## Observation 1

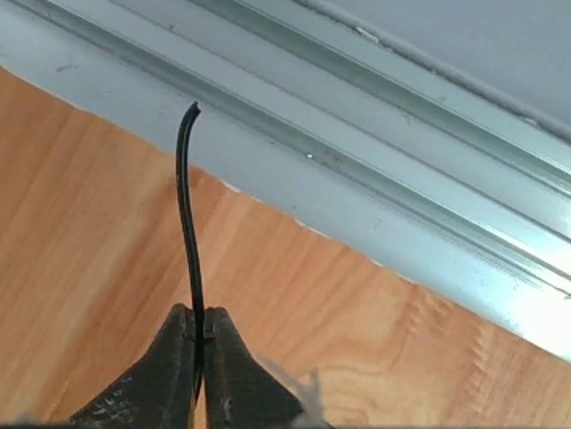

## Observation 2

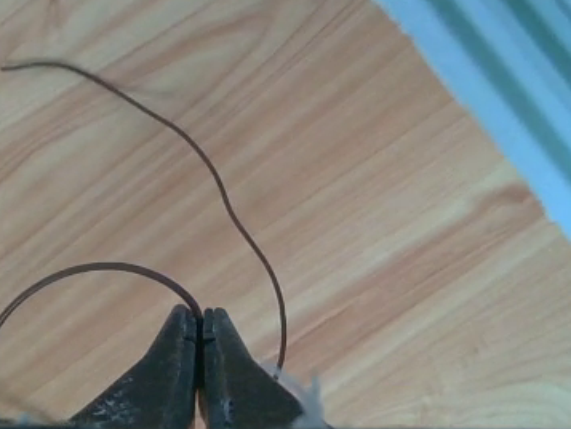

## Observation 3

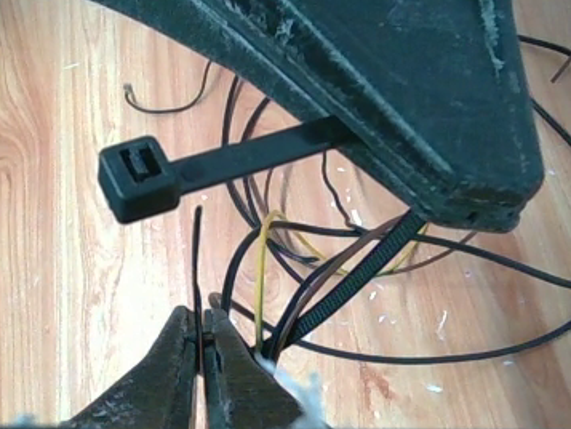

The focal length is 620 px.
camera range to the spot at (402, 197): 8.8 cm
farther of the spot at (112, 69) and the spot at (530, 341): the spot at (112, 69)
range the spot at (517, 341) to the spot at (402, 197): 19.3 cm
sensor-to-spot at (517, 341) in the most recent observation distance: 25.7 cm
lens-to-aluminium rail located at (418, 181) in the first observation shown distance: 21.7 cm
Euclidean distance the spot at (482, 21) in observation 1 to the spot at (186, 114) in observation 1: 11.8 cm
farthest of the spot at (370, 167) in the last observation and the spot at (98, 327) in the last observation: the spot at (98, 327) in the last observation
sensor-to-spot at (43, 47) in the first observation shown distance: 21.1 cm
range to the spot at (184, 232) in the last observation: 31.5 cm
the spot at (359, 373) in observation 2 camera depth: 24.0 cm
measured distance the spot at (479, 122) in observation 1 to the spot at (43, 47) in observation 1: 16.4 cm
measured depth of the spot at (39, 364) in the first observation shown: 18.7 cm
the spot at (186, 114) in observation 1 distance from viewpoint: 21.0 cm
